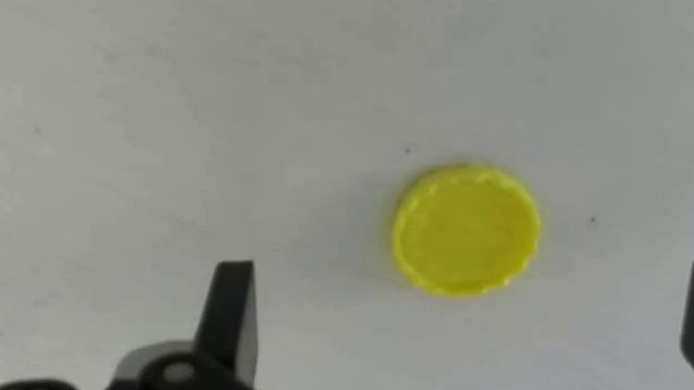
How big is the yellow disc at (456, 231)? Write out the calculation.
True span ≈ 3.2 cm
Edge pixels: (392, 231), (539, 231)
Span in pixels = 539 − 392 = 147 px
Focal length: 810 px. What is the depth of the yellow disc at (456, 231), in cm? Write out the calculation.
Depth = focal length × true span / span in pixels = 810 × 3.2 / 147 = 17.6 cm
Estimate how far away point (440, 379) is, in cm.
19.9
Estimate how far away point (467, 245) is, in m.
0.174
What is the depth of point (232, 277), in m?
0.144
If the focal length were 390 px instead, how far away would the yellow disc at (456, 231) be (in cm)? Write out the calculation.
Depth = focal length × true span / span in pixels = 390 × 3.2 / 147 = 8.5 cm
